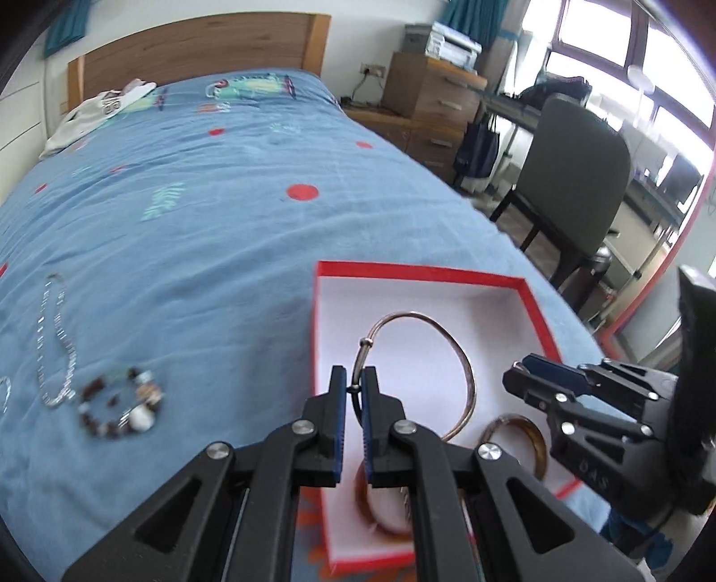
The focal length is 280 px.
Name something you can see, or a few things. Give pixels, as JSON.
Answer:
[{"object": "silver chain", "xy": [56, 340]}, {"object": "beaded bracelet", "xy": [118, 409]}, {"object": "thin silver bangle", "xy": [461, 357]}]

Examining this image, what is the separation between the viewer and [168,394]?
0.15 meters

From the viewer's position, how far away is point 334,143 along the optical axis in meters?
0.53

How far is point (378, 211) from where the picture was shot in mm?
341

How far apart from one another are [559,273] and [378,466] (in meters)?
0.97

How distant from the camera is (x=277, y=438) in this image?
0.220ft

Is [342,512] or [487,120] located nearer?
[342,512]

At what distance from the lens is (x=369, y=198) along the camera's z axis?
0.36 metres

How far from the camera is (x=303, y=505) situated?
0.421 feet

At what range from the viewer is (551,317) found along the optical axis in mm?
277

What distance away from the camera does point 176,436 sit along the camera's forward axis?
134 millimetres

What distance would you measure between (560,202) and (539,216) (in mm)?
103

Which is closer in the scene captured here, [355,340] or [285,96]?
[355,340]

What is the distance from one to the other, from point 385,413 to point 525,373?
11.9cm

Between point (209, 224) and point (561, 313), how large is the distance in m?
0.45

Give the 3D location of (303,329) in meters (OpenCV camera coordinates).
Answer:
(-0.039, 0.022, 0.211)

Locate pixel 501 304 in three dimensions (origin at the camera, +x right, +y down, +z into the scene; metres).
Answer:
(0.149, 0.003, 0.249)

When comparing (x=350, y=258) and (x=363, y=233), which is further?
(x=363, y=233)
